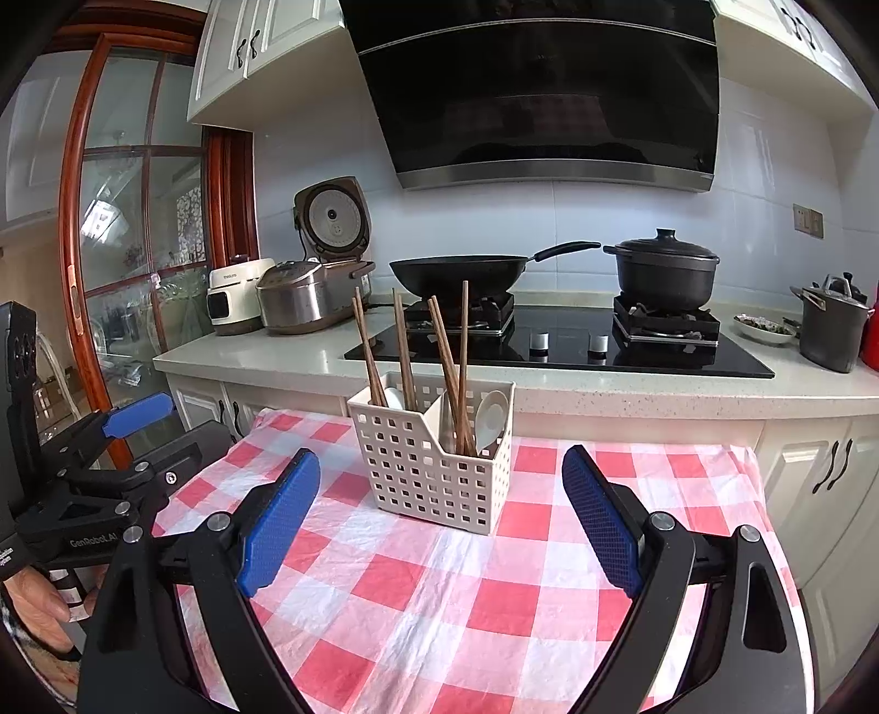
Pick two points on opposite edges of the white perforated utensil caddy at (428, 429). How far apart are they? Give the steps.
True size ≈ 16.2 cm
Endpoints: (424, 519), (432, 375)
Size in the image = √((432 - 424)² + (519 - 375)²) = 144 px
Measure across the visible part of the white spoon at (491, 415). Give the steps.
True size ≈ 6.5 cm
Endpoints: (484, 449), (497, 390)
Size in the image = √((497 - 484)² + (449 - 390)²) = 60 px
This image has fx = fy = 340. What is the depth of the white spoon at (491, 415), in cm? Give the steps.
Depth = focal length × true size / size in the image = 340 × 6.5 / 60 = 36.8 cm
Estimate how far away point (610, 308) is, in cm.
90.9
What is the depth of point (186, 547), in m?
0.061
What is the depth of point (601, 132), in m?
0.632
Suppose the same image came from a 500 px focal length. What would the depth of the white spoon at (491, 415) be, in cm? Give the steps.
Depth = focal length × true size / size in the image = 500 × 6.5 / 60 = 54.2 cm
